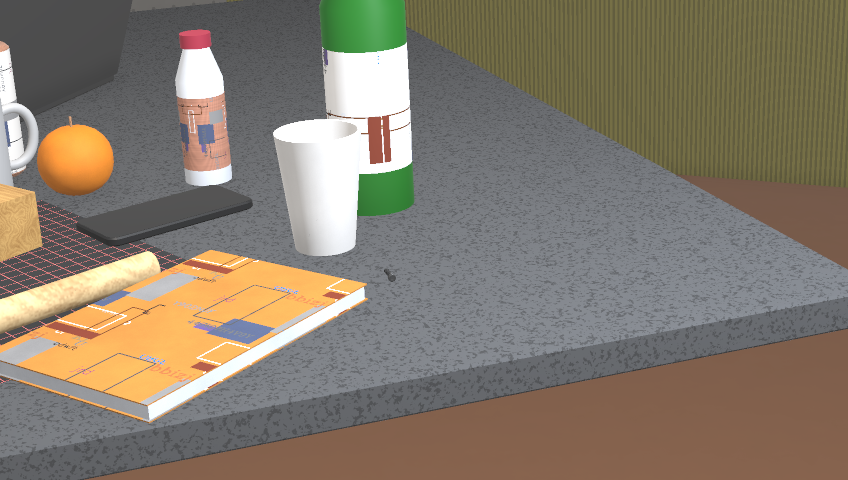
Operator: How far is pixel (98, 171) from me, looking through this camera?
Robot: 1.4 m
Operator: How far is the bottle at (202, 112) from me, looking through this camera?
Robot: 1.4 m
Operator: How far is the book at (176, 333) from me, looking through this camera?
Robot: 1.0 m
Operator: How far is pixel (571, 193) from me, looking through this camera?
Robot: 1.3 m
